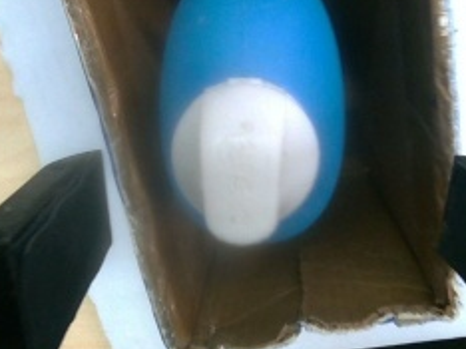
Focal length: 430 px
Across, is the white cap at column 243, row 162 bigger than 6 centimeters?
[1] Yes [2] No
2
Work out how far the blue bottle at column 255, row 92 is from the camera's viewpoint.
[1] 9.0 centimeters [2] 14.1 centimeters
1
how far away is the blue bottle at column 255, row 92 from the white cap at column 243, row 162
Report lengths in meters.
0.015 meters
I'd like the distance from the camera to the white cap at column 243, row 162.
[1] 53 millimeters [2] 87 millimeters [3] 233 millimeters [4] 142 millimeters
2
